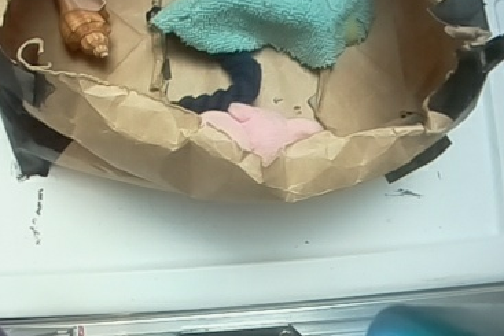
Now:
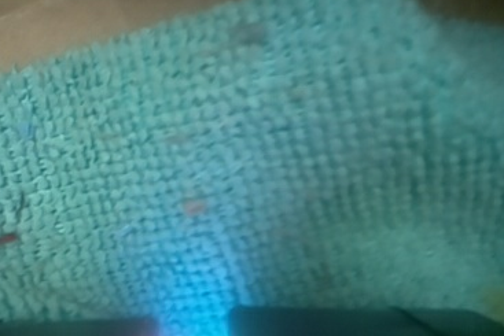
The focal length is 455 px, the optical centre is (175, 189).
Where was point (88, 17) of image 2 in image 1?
out of view
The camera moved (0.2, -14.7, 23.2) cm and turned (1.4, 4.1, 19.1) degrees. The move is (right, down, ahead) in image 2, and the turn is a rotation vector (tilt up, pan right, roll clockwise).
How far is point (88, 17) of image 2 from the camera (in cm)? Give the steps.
Same point in image 1: out of view, so can't triangulate
Depth by eye ≈ 7.2 cm
